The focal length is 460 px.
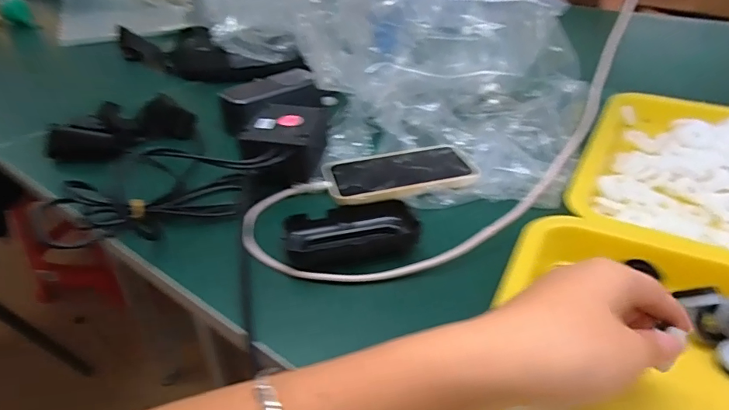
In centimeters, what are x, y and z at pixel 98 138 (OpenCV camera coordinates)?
(-27.9, -6.9, 48.4)

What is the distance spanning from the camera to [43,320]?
3.415 feet

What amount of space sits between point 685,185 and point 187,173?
0.486 m

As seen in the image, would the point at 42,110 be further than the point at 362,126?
Yes

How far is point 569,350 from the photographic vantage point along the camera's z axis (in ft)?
0.587

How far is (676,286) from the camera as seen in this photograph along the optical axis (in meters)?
0.314

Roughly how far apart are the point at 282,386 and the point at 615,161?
0.446 meters

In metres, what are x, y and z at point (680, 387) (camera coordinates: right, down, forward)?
(0.183, 0.106, 0.269)

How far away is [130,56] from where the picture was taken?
80.6cm

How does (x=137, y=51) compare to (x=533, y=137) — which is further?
(x=137, y=51)

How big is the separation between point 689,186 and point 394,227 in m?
0.281

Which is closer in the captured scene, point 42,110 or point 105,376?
point 42,110

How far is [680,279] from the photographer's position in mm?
315

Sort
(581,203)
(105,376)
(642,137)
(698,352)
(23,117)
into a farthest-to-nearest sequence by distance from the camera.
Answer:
(105,376) → (23,117) → (642,137) → (581,203) → (698,352)

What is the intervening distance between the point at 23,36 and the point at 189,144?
2.562ft

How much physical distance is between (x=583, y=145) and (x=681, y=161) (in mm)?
93

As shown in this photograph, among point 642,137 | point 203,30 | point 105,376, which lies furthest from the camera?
point 105,376

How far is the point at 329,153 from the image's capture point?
50.2 cm

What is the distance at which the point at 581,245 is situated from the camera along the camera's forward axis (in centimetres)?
33.9

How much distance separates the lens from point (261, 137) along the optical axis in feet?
1.447

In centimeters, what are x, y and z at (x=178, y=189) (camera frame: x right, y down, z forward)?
(-18.2, -1.5, 45.3)

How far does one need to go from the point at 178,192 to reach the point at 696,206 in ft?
1.565

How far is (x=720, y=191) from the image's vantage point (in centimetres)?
42.1
